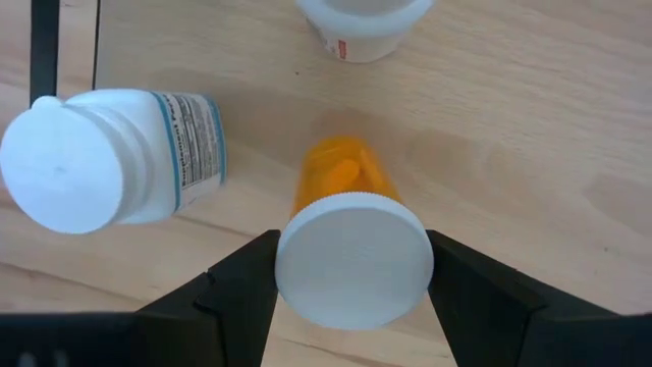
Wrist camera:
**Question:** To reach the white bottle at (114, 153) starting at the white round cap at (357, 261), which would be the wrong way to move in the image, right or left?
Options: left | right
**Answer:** right

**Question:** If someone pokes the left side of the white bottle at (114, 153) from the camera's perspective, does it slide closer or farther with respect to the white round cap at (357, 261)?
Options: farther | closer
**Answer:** closer

